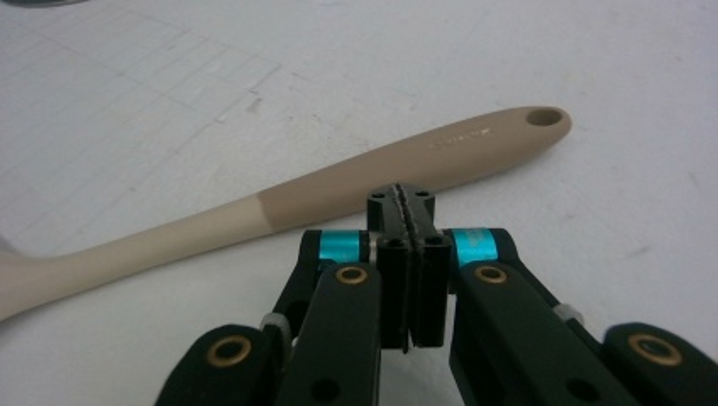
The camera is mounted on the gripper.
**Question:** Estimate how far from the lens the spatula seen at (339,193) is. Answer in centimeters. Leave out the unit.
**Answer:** 10.9

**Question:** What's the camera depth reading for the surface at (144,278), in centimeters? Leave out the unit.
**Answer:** 12.6

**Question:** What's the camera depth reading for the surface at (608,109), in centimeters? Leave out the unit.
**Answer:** 15.6

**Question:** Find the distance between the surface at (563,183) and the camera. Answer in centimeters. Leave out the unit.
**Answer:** 13.5

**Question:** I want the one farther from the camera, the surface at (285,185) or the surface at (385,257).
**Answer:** surface at (285,185)

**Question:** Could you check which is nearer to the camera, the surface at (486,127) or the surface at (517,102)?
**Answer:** surface at (486,127)

